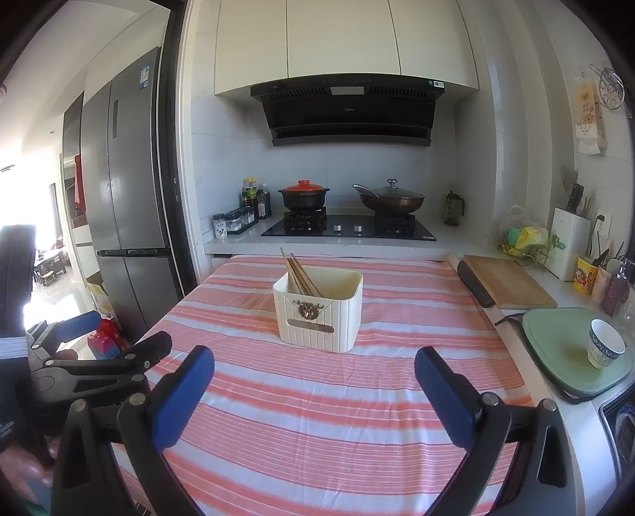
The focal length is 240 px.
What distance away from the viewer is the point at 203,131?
0.884 m

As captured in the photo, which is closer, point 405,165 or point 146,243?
point 146,243

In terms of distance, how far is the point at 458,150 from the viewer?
107.6cm

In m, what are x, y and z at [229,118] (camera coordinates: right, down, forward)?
(-0.454, -0.853, 1.076)

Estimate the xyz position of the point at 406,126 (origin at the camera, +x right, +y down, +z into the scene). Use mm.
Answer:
(484, -767, 1028)

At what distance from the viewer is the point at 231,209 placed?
4.060 ft

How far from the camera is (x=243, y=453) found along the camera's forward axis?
0.270 m

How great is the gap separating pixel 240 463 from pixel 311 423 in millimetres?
127

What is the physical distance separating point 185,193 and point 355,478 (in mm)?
1042

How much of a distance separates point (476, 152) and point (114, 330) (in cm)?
253.7

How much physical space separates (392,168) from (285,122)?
2.143 feet

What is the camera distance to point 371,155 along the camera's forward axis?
1.250 metres

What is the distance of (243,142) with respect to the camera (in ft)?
4.180

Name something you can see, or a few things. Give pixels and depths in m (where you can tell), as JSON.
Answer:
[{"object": "pale green mat", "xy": [572, 349]}, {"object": "wooden cutting board", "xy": [512, 287], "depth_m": 0.495}, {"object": "blue-patterned cup", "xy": [604, 349]}]

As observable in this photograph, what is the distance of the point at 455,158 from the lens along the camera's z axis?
1.137 metres

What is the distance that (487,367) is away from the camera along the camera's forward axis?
369 millimetres

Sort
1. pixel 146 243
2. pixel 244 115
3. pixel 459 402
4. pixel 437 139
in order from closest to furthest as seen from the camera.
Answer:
pixel 459 402, pixel 146 243, pixel 437 139, pixel 244 115

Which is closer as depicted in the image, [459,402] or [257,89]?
[459,402]
